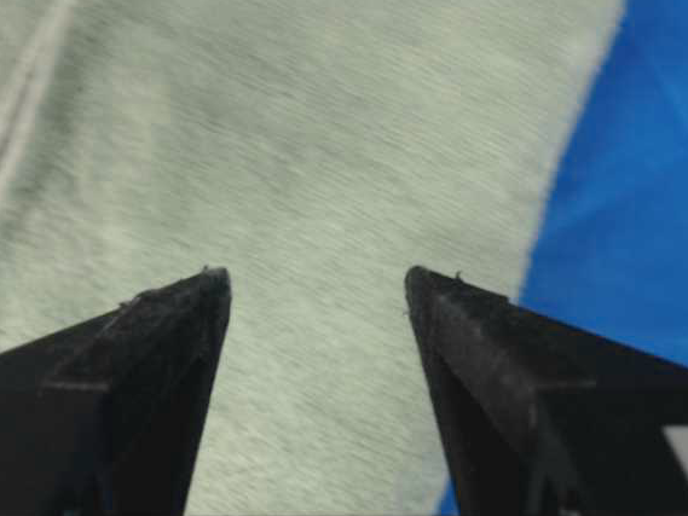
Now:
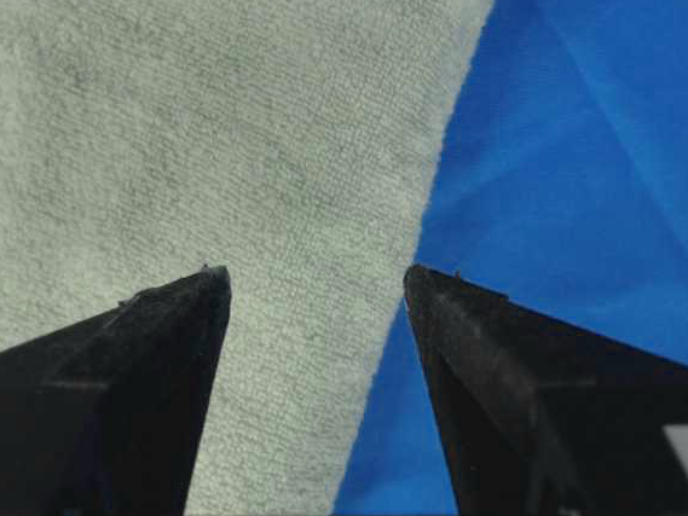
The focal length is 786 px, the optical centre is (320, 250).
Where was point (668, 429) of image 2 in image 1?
on the gripper
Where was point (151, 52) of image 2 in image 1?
[283, 91]
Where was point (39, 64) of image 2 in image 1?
[174, 99]
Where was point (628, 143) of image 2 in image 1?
out of view
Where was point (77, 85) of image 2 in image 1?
[210, 120]
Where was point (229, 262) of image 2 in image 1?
[349, 292]
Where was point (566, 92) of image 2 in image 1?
[666, 131]
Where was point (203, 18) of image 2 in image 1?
[333, 60]
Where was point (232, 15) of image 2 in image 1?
[361, 57]
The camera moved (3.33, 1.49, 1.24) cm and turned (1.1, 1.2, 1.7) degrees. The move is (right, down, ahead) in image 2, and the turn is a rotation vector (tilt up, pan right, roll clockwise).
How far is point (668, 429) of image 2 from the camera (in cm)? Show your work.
Same point in image 1: it moves with the camera, so can't triangulate
Depth ≈ 7.8 cm
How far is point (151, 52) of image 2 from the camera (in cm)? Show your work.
Same point in image 1: (283, 91)
Lens distortion: small
Corrected for the turn = (283, 91) rotated by (-1.1, -1.2, -1.7) degrees = (262, 108)
Parallax in x = 262 - 151 = 111 px
Pixels from centre = 262 - 320 = -58 px
Depth = (focal length * move right - pixels from centre * move ahead) / parallax = (786 * 3.33 - (-58) * 1.24) / 111 = (2617.38 - (-71.92)) / 111 = 2689.3 / 111 = 24.2 cm
